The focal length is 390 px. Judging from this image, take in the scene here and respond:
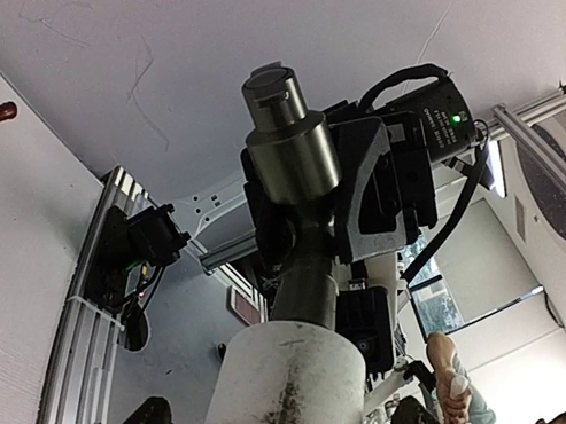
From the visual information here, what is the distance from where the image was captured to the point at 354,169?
145 millimetres

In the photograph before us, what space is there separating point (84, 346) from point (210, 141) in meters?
0.415

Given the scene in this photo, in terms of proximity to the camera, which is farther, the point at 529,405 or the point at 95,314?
the point at 529,405

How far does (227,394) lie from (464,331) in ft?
17.942

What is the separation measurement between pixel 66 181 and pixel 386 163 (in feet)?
1.910

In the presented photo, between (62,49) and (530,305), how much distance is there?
549.0 cm

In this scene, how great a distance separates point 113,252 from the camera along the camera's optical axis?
574mm

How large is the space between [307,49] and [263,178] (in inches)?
20.78

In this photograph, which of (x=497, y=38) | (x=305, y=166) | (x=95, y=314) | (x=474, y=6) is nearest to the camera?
(x=305, y=166)

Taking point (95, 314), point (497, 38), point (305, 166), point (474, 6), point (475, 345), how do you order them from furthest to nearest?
point (475, 345)
point (497, 38)
point (474, 6)
point (95, 314)
point (305, 166)

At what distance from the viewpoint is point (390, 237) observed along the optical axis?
169 millimetres

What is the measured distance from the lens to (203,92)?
24.88 inches

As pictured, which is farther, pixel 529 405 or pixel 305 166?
pixel 529 405

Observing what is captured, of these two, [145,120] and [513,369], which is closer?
[145,120]

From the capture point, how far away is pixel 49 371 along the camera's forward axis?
0.410m

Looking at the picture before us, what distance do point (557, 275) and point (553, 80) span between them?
13.682ft

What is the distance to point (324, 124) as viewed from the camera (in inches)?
5.12

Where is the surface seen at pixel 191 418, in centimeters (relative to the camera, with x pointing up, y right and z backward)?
(-35.5, -15.8, -59.4)

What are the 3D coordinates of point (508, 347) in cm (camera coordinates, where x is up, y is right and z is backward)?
(-172.8, 287.0, -421.5)

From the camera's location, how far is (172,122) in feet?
2.176

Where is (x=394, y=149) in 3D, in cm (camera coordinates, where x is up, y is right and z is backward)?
(3.2, 5.7, -19.3)

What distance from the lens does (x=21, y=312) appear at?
15.98 inches

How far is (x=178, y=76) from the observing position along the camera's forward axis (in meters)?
0.607
